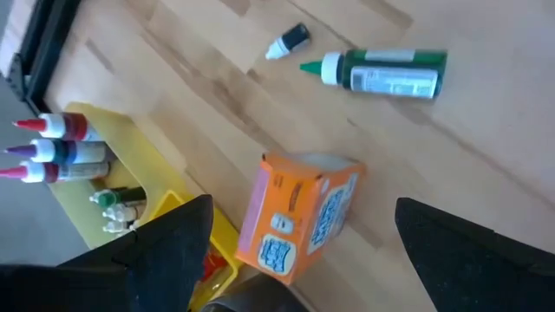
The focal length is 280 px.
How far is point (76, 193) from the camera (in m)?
0.382
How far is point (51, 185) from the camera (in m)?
0.368
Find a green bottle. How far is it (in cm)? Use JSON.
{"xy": [387, 71], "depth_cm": 21.7}
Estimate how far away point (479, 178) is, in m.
0.222
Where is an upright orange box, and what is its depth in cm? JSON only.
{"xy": [298, 216], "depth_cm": 15.9}
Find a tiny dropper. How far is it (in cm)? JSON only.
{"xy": [288, 41], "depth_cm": 27.1}
